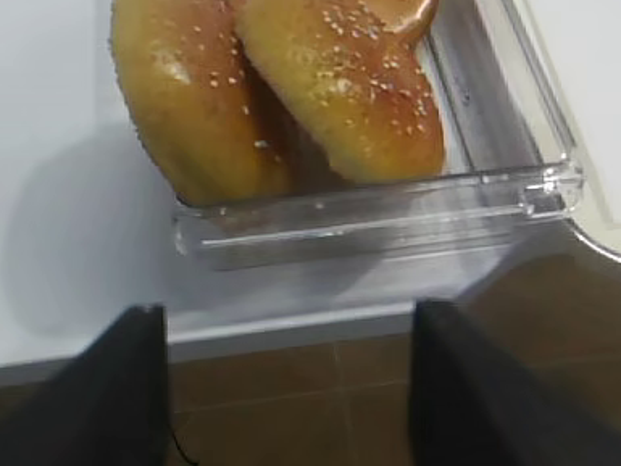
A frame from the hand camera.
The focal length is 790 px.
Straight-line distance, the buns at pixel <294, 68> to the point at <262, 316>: 0.09 metres.
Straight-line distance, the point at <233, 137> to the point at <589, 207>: 0.14 metres.
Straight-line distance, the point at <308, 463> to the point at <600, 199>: 0.85 metres.
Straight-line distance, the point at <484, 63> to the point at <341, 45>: 0.10 metres.
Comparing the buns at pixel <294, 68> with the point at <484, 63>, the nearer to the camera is the buns at pixel <294, 68>.
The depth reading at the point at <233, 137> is 0.24 metres.
